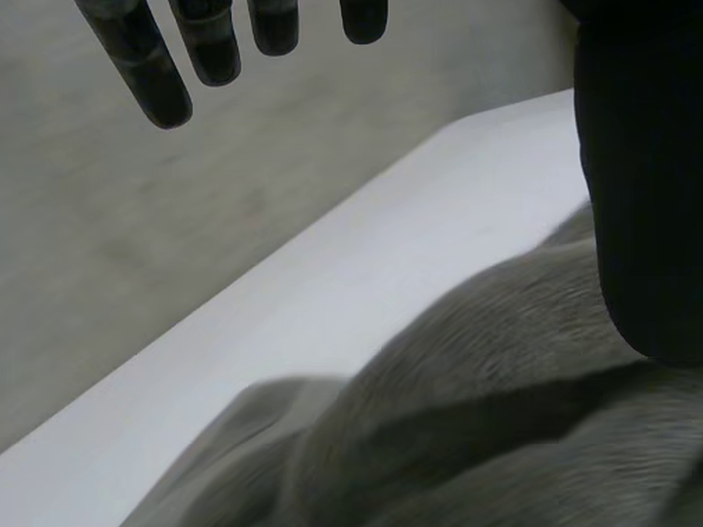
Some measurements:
1. As seen in the photo, which lies farther from the camera: the point at (186,359) or the point at (326,67)?
[A] the point at (186,359)
[B] the point at (326,67)
B
2. The point at (70,343) vs the point at (58,524), which is nearer the lens?
[A] the point at (70,343)
[B] the point at (58,524)
B
3. depth of the point at (24,400)
[A] 56.0 cm
[B] 93.3 cm
A
4. which one closer to camera, the point at (326,27) or the point at (132,156)?
[A] the point at (326,27)
[B] the point at (132,156)
B
